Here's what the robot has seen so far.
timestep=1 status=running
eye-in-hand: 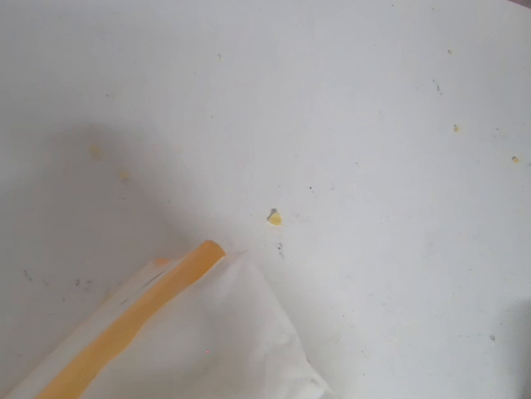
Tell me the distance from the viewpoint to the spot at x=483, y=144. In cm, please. 29.9
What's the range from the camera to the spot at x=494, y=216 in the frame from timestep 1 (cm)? 29.0
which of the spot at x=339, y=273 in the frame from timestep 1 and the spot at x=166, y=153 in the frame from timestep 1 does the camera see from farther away spot at x=339, y=273 in the frame from timestep 1
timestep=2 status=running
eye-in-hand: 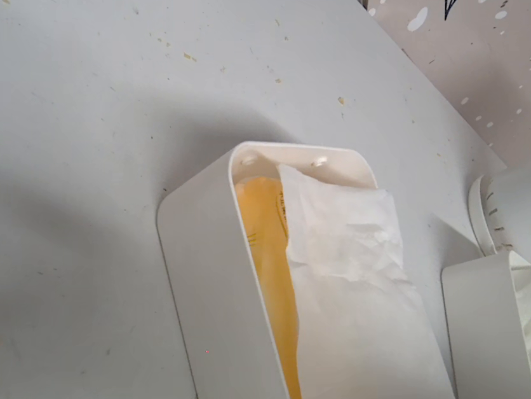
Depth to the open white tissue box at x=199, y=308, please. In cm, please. 19.7
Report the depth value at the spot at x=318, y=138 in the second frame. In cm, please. 36.1
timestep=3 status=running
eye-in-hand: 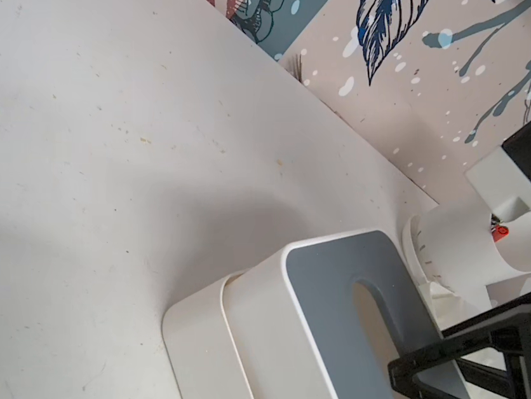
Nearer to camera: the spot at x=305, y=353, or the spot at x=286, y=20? spot at x=305, y=353
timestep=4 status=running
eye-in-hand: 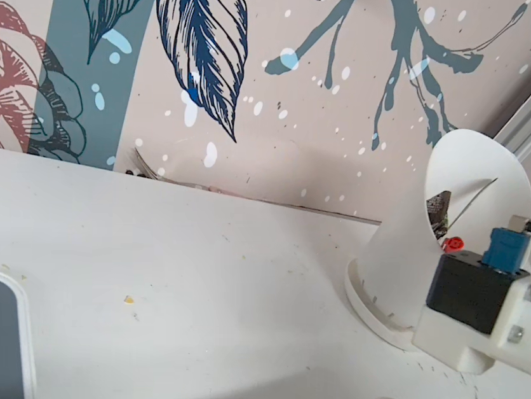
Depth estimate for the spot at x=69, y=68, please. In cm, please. 39.0
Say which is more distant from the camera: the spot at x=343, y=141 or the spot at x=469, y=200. spot at x=343, y=141
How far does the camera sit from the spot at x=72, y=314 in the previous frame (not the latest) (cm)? 22.6
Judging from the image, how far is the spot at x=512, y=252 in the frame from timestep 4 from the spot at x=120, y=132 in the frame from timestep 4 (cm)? 36.4
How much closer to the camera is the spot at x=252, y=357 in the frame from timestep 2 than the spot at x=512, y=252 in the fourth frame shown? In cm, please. 3.5
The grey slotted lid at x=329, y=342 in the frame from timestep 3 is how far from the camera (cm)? 19.5
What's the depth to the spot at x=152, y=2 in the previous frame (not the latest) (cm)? 41.8
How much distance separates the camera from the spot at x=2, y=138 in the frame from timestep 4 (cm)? 38.1
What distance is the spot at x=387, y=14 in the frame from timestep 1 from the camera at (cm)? 28.1
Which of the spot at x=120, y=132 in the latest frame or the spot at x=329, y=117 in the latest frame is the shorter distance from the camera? spot at x=120, y=132 in the latest frame
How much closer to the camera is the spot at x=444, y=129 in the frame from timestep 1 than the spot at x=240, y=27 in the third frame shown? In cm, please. 28.1
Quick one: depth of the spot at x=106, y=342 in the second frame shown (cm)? 17.7
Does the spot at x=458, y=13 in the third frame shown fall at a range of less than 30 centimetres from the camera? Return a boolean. false
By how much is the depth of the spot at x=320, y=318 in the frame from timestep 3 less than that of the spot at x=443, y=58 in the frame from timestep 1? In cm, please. 9.9
